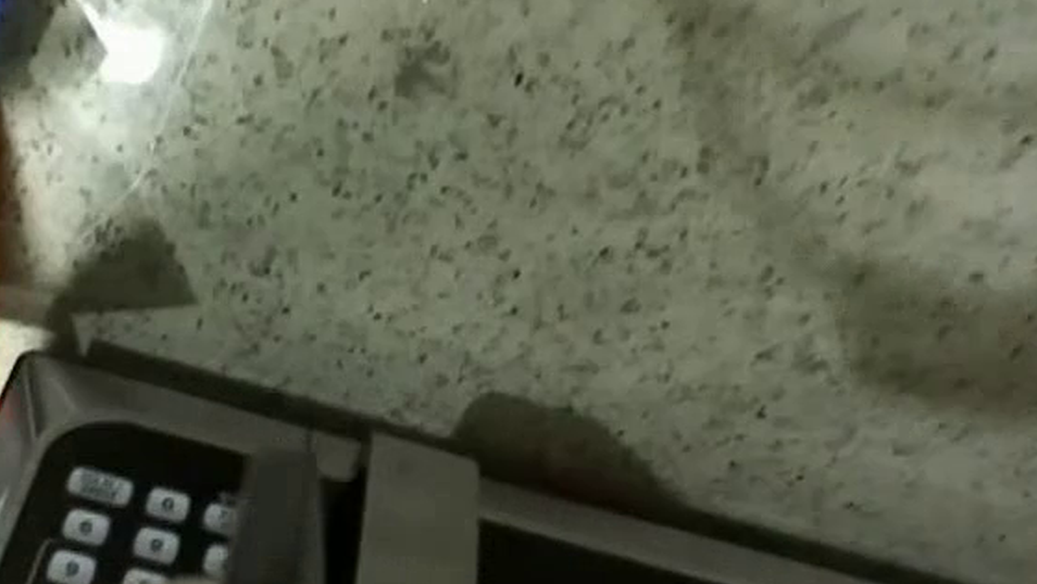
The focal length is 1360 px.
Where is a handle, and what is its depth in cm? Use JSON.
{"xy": [415, 570], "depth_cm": 33.5}
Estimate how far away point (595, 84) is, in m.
0.373
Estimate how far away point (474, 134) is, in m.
0.384
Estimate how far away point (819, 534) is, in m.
0.479
